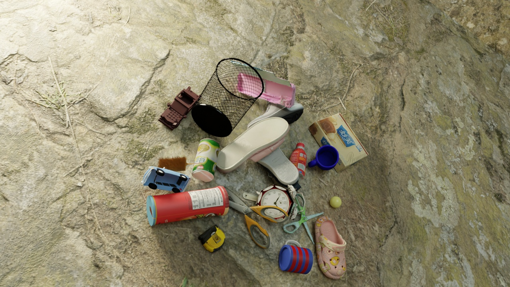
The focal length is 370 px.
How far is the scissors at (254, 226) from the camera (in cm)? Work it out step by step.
Edges: (225, 187), (279, 222)
Actual size across the line of sight ≈ 19.1 cm
Size in pixels = √((279 − 225)² + (222 − 187)²) = 64 px
Depth = focal length × actual size ÷ size in pixels = 370 × 19.1 ÷ 64 = 110.4 cm
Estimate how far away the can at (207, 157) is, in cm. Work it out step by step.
Edges: (211, 138), (202, 181)
Actual size across the line of sight ≈ 13.4 cm
Size in pixels = √((211 − 202)² + (181 − 138)²) = 44 px
Depth = focal length × actual size ÷ size in pixels = 370 × 13.4 ÷ 44 = 112.7 cm
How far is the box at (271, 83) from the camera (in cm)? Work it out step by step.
Edges: (231, 61), (293, 104)
Actual size across the line of sight ≈ 26.3 cm
Size in pixels = √((293 − 231)² + (104 − 61)²) = 75 px
Depth = focal length × actual size ÷ size in pixels = 370 × 26.3 ÷ 75 = 129.7 cm
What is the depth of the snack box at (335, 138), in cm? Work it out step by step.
Edges: (321, 119), (352, 164)
Actual size across the line of sight ≈ 21.3 cm
Size in pixels = √((352 − 321)² + (164 − 119)²) = 55 px
Depth = focal length × actual size ÷ size in pixels = 370 × 21.3 ÷ 55 = 143.3 cm
